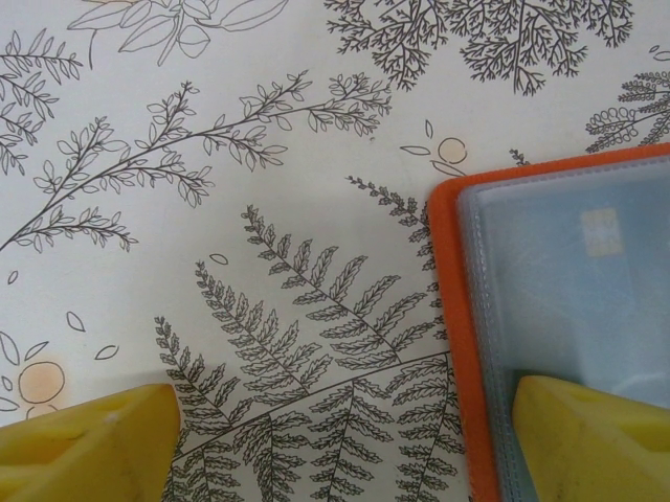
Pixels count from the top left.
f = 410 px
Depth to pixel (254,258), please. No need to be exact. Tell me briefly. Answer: Roughly 0.11 meters from the viewpoint.
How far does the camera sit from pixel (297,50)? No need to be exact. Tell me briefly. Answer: Approximately 0.11 meters.
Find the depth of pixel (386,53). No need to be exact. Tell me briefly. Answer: Estimated at 0.11 meters.
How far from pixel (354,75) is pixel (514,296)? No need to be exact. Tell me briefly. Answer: About 0.07 meters, straight-line.
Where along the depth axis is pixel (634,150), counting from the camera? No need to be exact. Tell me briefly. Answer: Approximately 0.10 meters.
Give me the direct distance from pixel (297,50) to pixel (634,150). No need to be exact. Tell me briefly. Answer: ~0.09 meters
